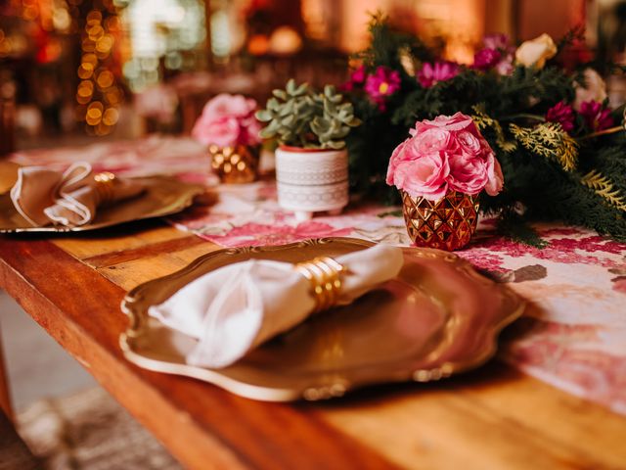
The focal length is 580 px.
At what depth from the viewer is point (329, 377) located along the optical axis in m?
0.43

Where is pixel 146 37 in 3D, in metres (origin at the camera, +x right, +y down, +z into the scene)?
(-2.07, -2.44, 7.23)

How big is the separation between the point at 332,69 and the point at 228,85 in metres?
1.72

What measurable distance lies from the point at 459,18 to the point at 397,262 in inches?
327

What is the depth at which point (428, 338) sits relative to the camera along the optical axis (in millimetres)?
483

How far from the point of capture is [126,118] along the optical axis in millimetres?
6746

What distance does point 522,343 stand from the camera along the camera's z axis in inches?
20.2

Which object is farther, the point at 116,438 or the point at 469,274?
the point at 116,438

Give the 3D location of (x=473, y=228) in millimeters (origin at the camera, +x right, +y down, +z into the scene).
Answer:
(215, -9, 781)

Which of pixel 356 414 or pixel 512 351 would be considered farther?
pixel 512 351

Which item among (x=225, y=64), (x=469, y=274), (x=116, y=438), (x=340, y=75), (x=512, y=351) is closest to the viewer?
(x=512, y=351)

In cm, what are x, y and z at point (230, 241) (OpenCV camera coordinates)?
(-12, 1, 87)

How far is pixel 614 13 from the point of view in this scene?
21.2ft

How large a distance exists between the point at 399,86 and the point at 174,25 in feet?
23.2

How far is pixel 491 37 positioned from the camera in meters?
1.10

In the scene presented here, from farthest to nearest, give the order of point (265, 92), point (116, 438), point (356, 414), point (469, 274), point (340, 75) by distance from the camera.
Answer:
point (340, 75)
point (265, 92)
point (116, 438)
point (469, 274)
point (356, 414)

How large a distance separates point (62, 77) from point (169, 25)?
146 centimetres

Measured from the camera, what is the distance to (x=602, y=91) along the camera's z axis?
99 centimetres

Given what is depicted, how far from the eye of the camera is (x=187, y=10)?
7.39 m

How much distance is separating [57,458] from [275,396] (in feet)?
4.30

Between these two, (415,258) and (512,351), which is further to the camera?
(415,258)

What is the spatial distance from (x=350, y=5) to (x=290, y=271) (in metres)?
7.86

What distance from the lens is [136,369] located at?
19.0 inches
